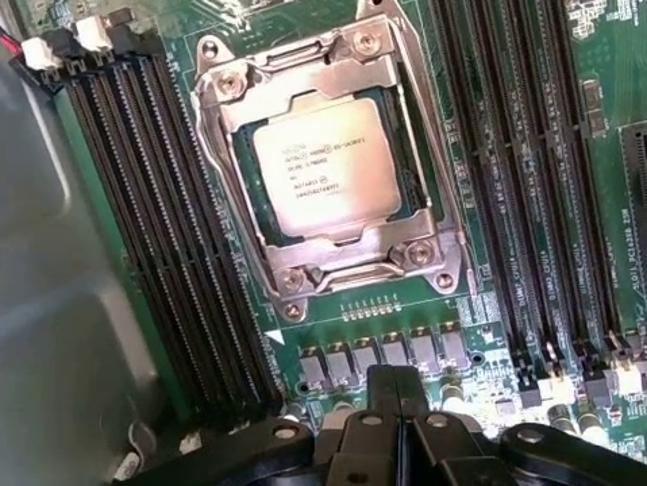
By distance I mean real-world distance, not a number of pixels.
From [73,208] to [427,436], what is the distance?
0.504 ft

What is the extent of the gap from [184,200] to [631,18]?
0.511 feet

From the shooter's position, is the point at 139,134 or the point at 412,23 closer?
the point at 412,23

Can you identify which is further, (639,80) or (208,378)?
(208,378)

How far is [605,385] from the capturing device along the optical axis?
165 mm

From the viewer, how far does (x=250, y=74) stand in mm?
173

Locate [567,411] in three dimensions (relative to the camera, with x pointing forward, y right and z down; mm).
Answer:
(190, 89, 62)

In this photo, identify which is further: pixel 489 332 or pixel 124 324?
pixel 124 324

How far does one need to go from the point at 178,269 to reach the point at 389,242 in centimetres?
8.0

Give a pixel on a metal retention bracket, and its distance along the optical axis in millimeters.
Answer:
(219,130), 181 millimeters

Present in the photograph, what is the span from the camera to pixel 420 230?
17.5 centimetres

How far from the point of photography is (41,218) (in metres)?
0.182

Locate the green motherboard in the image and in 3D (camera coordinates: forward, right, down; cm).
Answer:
(624, 54), at (15.3, 9.1, -5.7)

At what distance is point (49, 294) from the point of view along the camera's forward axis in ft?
0.589

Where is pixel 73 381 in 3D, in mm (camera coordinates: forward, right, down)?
(183, -84, 47)

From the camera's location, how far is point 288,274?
189 millimetres

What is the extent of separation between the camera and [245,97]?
6.85 inches

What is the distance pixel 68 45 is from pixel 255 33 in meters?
0.058

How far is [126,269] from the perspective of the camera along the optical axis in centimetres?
20.8

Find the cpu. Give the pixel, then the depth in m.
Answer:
[326, 170], 0.173 m
